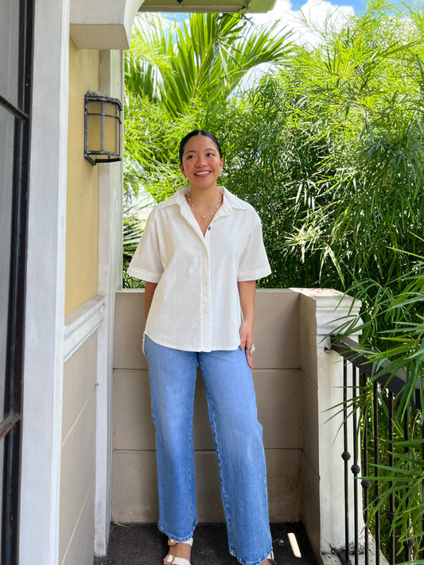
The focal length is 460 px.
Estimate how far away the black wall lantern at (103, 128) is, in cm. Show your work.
Opposite edges: (95, 91), (94, 165)
Physical span ≈ 28.5 cm
Span in pixels = √((95 - 94)² + (165 - 91)²) = 74 px
Depth = focal length × physical span / span in pixels = 460 × 28.5 / 74 = 177.2 cm
